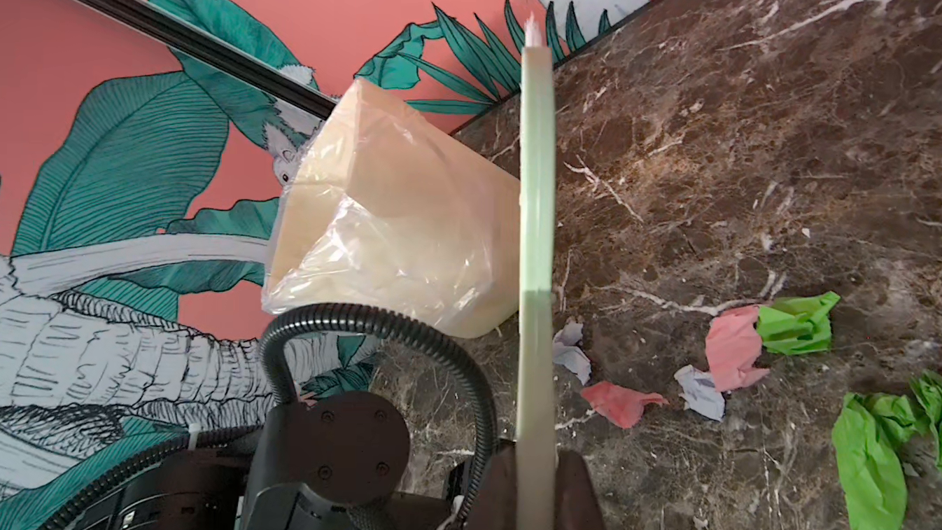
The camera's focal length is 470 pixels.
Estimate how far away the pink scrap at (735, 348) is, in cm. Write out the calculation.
Physical span ~ 4.1 cm
Opposite edges: (705, 354), (761, 344)
Apparent span = sqrt((761 - 705)**2 + (354 - 344)**2) = 57 px
Depth = focal length * physical span / apparent span = 470 * 4.1 / 57 = 33.8 cm
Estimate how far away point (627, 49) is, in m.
0.615
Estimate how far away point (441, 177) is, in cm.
48.3
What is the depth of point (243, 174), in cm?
84.6
